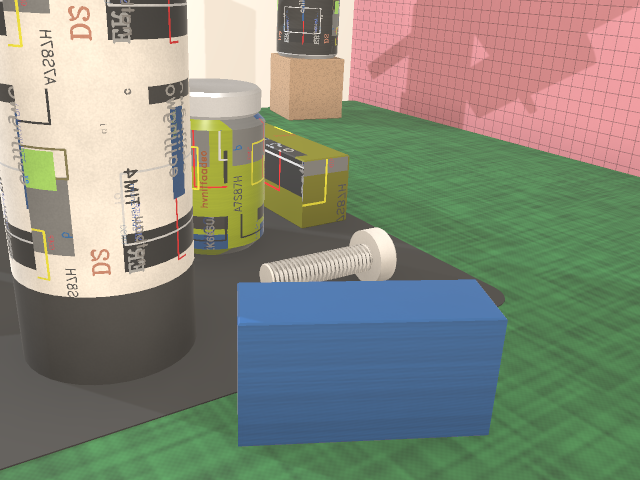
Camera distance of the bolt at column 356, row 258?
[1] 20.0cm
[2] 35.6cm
[2] 35.6cm
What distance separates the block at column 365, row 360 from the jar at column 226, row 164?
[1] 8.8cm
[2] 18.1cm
[2] 18.1cm
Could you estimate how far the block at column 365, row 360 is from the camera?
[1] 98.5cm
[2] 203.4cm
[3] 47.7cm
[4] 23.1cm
[4] 23.1cm
